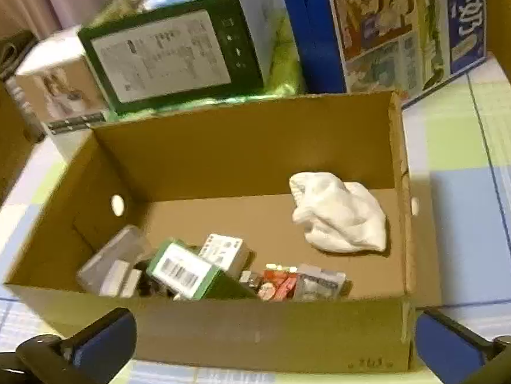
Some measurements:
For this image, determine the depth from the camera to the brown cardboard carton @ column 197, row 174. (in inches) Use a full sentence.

As far as I can tell, the brown cardboard carton @ column 197, row 174 is 19.5 in from the camera.

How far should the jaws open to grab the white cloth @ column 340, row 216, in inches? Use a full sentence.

The white cloth @ column 340, row 216 has a width of 3.5 in.

